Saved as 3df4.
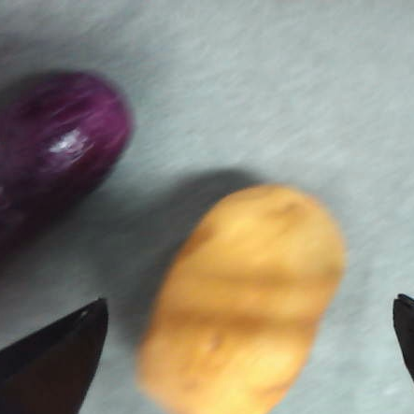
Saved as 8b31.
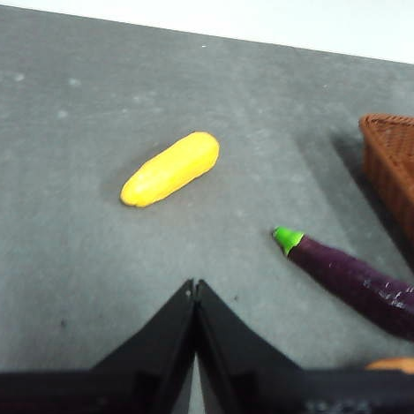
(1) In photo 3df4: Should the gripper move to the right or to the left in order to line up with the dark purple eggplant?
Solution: Left.
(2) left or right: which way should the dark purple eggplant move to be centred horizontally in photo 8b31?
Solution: Left.
